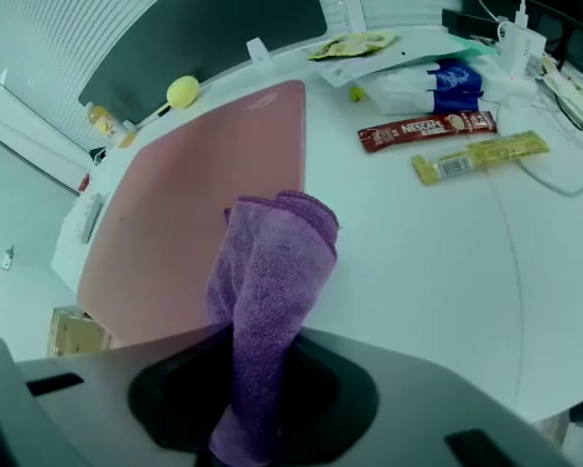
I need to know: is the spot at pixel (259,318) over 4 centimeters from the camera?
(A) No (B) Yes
B
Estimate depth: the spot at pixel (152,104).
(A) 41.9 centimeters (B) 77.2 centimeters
A
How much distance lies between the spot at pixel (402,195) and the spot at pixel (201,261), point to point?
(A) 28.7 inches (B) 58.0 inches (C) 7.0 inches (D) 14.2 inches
C
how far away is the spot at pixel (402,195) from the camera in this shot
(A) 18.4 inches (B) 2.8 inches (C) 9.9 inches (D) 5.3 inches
D
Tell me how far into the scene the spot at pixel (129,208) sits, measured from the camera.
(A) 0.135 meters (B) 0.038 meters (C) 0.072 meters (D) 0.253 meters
D
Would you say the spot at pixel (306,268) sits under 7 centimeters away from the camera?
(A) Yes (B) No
B
